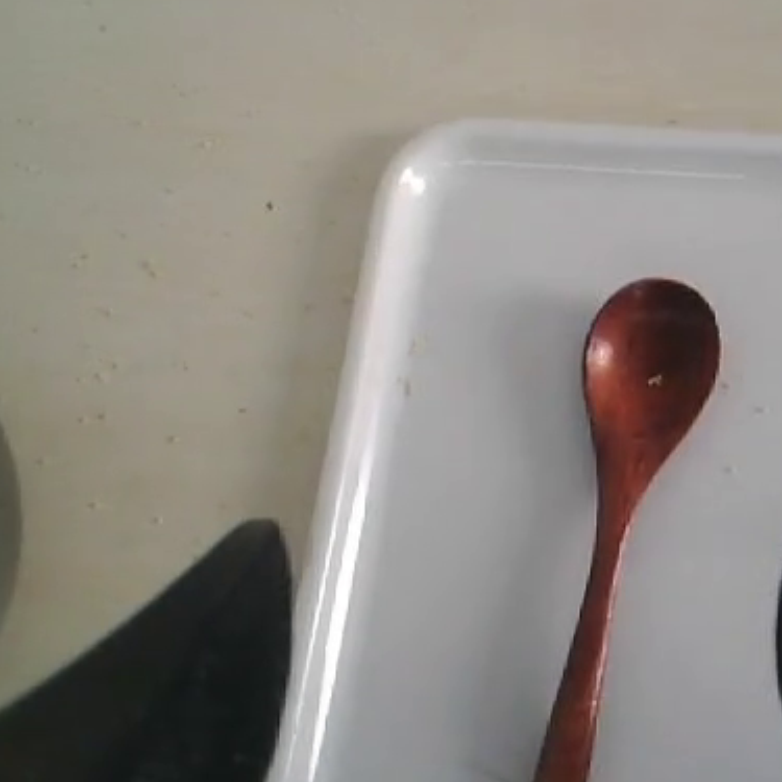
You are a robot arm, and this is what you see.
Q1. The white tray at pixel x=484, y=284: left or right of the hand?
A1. Left for the white tray at pixel x=484, y=284.

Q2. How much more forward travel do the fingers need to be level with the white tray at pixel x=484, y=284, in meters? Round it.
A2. Approx. 0.22 meters.

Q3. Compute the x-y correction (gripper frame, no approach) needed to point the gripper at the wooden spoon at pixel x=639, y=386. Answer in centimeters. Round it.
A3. Shift 3 centimeters right and 5 centimeters down.

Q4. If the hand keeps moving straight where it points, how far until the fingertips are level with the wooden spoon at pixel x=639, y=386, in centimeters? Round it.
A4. Around 19 centimeters forward.

